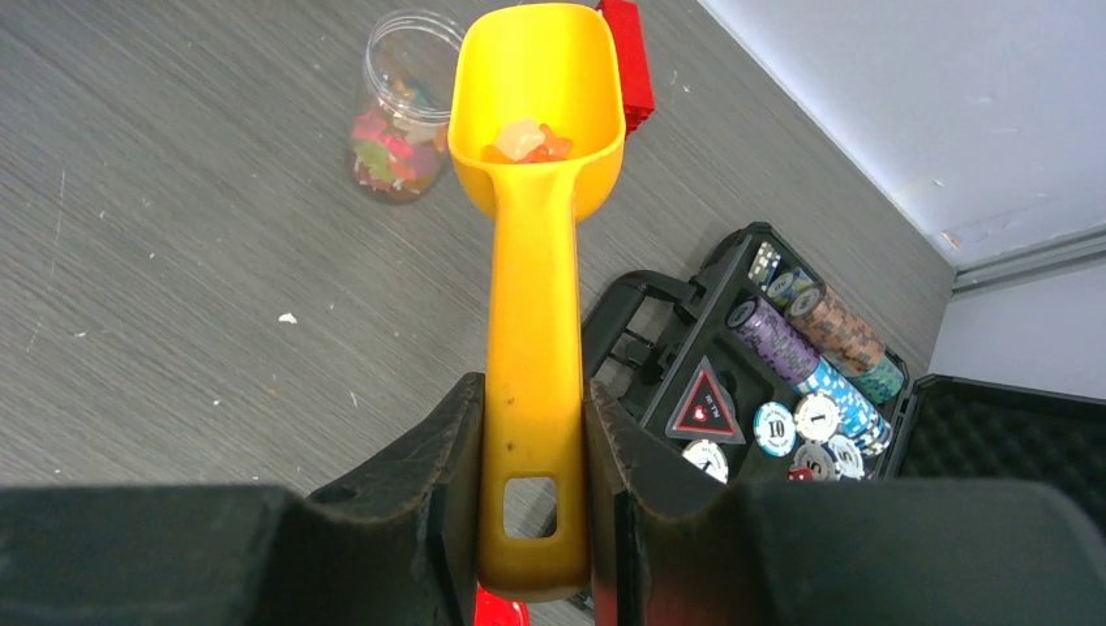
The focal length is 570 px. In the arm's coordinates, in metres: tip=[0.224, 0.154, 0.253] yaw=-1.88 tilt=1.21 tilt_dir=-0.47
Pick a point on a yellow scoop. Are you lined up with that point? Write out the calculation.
Yellow scoop: at (539, 64)
Going straight down, the gripper lands at: (534, 388)
Gap right in the picture ≈ 0.015 m
Gap up in the picture ≈ 0.139 m
Picture right, in the arm's axes = (cos(yaw), sin(yaw)) = (cos(-1.88), sin(-1.88)) = (-0.304, -0.953)
Picture up, in the arm's axes = (-sin(yaw), cos(yaw)) = (0.953, -0.304)
Move = gap right * picture right + gap up * picture up = 0.015 * (-0.304, -0.953) + 0.139 * (0.953, -0.304) = (0.128, -0.057) m
Target = tip + move = (0.224, 0.154) + (0.128, -0.057) = (0.352, 0.097) m
Distance to move = sqrt(0.128^2 + (-0.057)^2) = 0.140 m
Lined up (within 0.02 m)? 0.140 >= 0.02, so no
